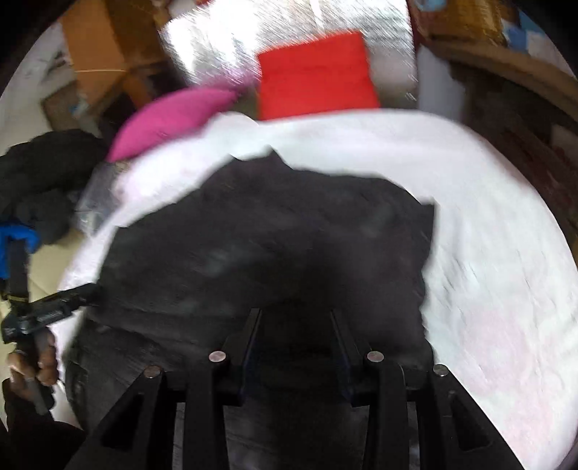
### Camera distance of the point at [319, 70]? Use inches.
23.5 in

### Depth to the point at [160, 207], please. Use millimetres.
394 mm

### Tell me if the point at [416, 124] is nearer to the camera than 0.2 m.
No

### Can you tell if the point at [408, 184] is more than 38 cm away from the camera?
No

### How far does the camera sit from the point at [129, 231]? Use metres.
0.317 m

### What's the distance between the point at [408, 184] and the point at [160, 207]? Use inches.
17.3 in

